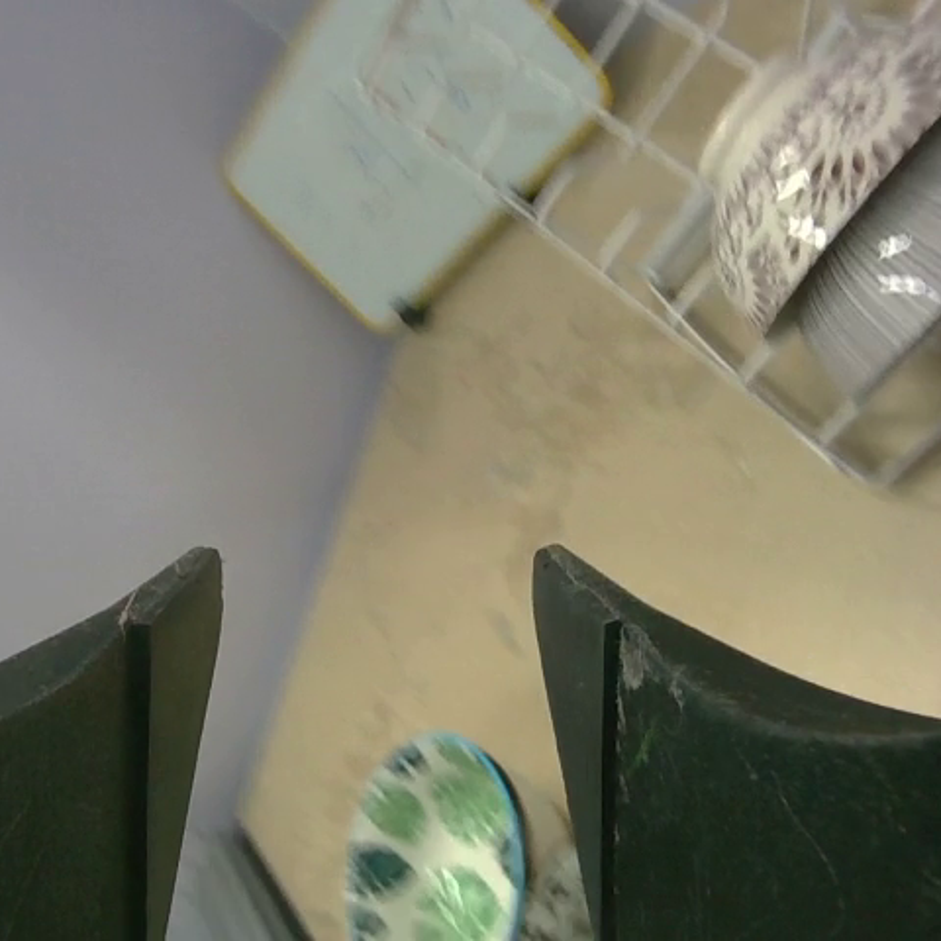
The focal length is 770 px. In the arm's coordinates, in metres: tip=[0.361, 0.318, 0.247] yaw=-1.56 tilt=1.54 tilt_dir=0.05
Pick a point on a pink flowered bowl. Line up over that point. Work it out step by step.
Pink flowered bowl: at (806, 142)
Spot straight below the gripper: (930, 759)
Gap right in the picture ≈ 0.080 m, ignoring height (the point only appears left of the landing spot because of the viewpoint)
Gap up in the picture ≈ 0.133 m
Picture right, in the arm's axes = (cos(yaw), sin(yaw)) = (cos(-1.56), sin(-1.56)) = (0.011, -1.000)
Picture up, in the arm's axes = (-sin(yaw), cos(yaw)) = (1.000, 0.011)
Move = gap right * picture right + gap up * picture up = 0.080 * (0.011, -1.000) + 0.133 * (1.000, 0.011) = (0.134, -0.079) m
Target = tip + move = (0.361, 0.318) + (0.134, -0.079) = (0.495, 0.239) m
Distance to move = sqrt(0.134^2 + (-0.079)^2) = 0.156 m
Already lined up (within 0.02 m)? 0.156 >= 0.02, so no
